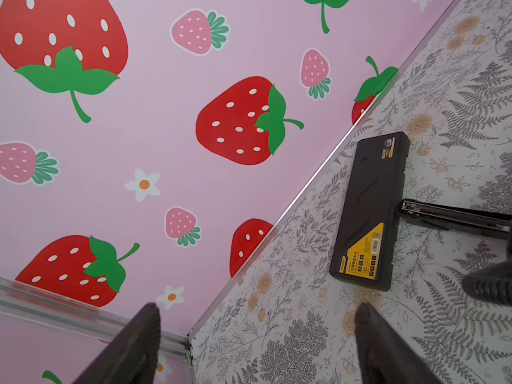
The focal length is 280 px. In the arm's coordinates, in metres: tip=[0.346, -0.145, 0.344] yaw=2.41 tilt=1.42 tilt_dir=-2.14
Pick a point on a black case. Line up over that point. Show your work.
Black case: at (376, 181)
Going straight down, the gripper lands: below the picture
Offset right in the picture ≈ -0.018 m
Offset up in the picture ≈ 0.294 m
Picture right, in the arm's axes = (cos(yaw), sin(yaw)) = (cos(2.41), sin(2.41)) = (-0.744, 0.668)
Picture up, in the arm's axes = (-sin(yaw), cos(yaw)) = (-0.668, -0.744)
Move = offset right × picture right + offset up × picture up = -0.018 × (-0.744, 0.668) + 0.294 × (-0.668, -0.744) = (-0.183, -0.231) m
Goal = tip + move = (0.346, -0.145) + (-0.183, -0.231) = (0.163, -0.376) m
Distance to move = √((-0.183)² + (-0.231)²) = 0.295 m
Lined up before the move (within 0.02 m)? 0.295 ≥ 0.02, so no
